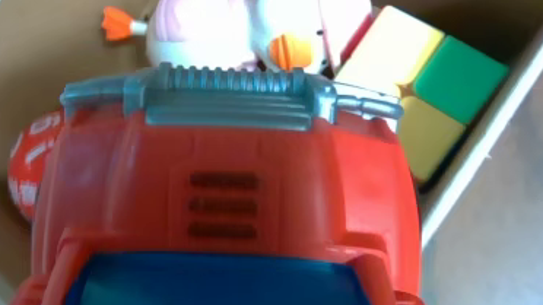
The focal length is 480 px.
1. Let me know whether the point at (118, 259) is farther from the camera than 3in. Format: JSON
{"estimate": false}
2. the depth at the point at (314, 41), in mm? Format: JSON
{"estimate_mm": 197}
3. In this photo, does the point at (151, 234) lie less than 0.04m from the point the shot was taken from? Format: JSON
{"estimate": false}
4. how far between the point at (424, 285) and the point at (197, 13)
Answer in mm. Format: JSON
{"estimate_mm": 158}
